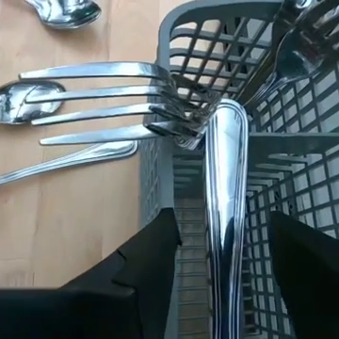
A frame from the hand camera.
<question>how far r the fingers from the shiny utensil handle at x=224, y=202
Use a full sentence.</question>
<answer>The shiny utensil handle at x=224, y=202 lies roughly 0.011 m from the fingertips.</answer>
